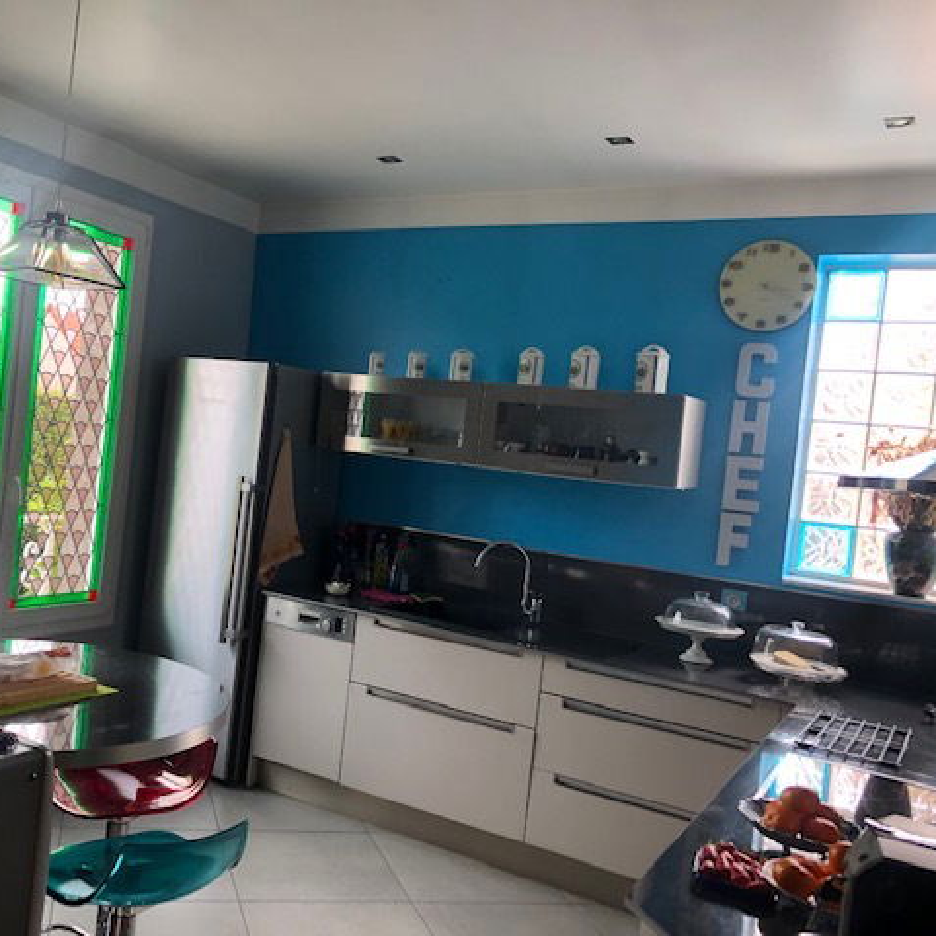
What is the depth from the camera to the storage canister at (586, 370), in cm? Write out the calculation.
Opposite edges: (584, 345), (584, 389)
True size across the line of sight ≈ 17.8 cm
Size in pixels = 389 − 345 = 44 px
Focal length ≈ 1010 px
Depth = focal length × true size ÷ size in pixels = 1010 × 17.8 ÷ 44 = 408.6 cm
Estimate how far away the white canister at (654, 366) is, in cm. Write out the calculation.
Opposite edges: (651, 344), (651, 393)
True size across the line of sight ≈ 19.0 cm
Size in pixels = 393 − 344 = 49 px
Depth = focal length × true size ÷ size in pixels = 1010 × 19.0 ÷ 49 = 391.6 cm
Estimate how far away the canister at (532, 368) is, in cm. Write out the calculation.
Opposite edges: (530, 346), (530, 385)
True size across the line of sight ≈ 16.0 cm
Size in pixels = 385 − 346 = 39 px
Depth = focal length × true size ÷ size in pixels = 1010 × 16.0 ÷ 39 = 414.4 cm
